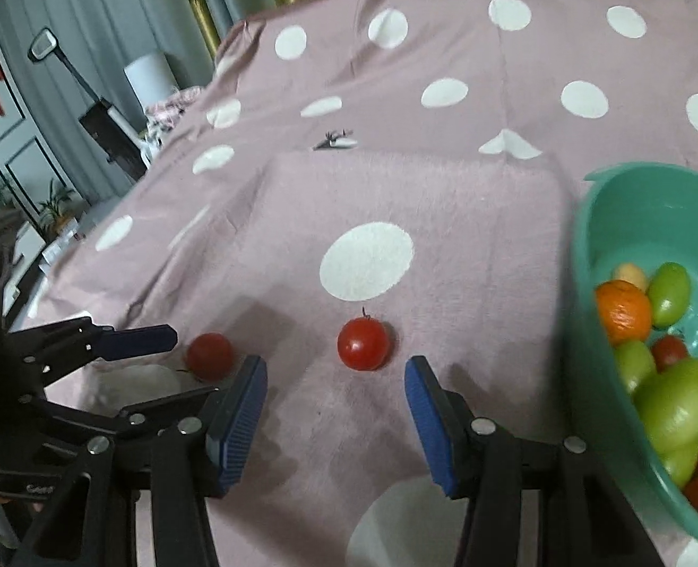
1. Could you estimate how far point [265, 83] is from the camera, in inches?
20.5in
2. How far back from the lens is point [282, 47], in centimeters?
48.5cm
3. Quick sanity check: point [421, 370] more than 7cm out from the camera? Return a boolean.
True
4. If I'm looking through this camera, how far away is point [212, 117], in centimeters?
52.4cm
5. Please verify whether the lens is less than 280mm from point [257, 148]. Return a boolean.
False
